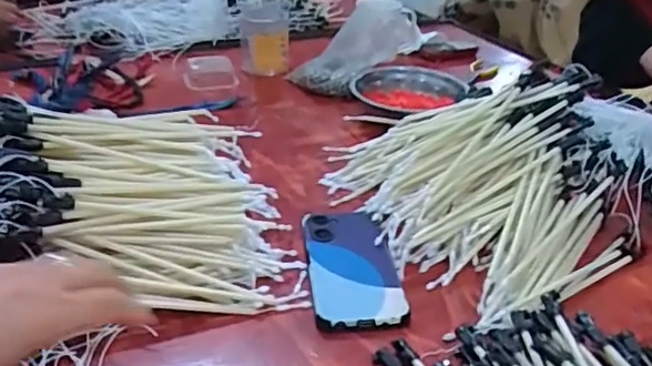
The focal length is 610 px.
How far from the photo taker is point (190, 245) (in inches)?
20.78

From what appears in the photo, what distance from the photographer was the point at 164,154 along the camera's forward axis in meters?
0.609

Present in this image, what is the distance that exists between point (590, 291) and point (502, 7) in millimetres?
1458

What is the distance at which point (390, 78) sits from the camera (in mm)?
942

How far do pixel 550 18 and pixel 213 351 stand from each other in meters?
1.599

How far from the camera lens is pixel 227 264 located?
0.533 metres

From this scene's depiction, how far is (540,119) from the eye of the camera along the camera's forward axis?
646 millimetres

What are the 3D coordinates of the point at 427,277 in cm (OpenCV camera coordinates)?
(9.4, 8.7, 56.7)

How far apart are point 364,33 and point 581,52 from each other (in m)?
0.414

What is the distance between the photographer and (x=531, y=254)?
1.819ft

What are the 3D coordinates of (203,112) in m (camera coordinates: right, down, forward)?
(-0.140, -0.081, 0.704)

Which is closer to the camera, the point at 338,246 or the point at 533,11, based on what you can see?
the point at 338,246

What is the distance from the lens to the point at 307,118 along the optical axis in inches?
35.13

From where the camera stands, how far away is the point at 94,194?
0.513 metres

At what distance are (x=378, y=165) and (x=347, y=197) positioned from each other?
5.0cm

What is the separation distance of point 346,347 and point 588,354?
18.1 cm

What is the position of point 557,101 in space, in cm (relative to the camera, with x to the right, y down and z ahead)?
(24.7, -8.7, 65.7)

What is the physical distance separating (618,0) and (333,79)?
0.509 m

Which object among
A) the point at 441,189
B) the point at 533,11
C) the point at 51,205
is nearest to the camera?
the point at 51,205

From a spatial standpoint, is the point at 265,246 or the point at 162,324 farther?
the point at 265,246

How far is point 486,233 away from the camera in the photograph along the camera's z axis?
58.1 cm

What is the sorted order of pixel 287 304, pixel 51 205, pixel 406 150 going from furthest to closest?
1. pixel 406 150
2. pixel 287 304
3. pixel 51 205

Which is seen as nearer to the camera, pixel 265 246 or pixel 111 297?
pixel 111 297
